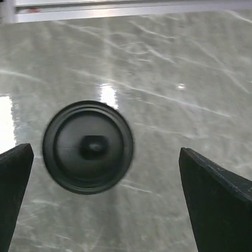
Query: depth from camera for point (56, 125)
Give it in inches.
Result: 6.5
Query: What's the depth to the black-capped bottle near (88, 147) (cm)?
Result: 15.2
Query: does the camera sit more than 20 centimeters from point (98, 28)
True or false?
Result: true
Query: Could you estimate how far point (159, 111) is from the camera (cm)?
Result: 29.7
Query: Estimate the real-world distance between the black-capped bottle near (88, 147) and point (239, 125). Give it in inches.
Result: 9.0
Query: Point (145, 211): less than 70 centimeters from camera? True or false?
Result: true
